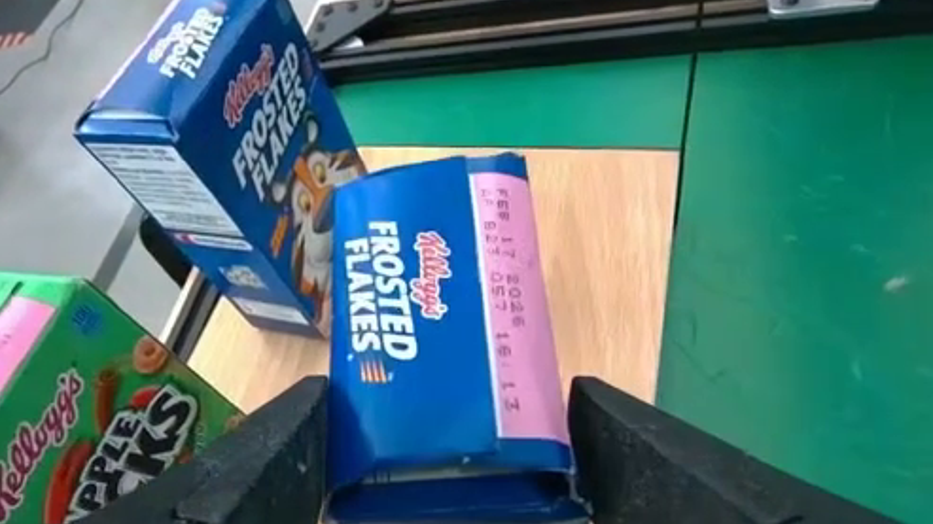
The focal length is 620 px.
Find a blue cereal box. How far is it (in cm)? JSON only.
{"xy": [211, 127], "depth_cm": 17.8}
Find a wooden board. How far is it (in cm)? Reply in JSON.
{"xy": [602, 188], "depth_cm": 26.6}
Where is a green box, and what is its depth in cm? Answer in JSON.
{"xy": [35, 409], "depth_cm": 13.7}
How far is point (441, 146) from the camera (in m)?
0.363
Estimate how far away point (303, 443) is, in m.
0.087
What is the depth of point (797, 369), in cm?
24.3
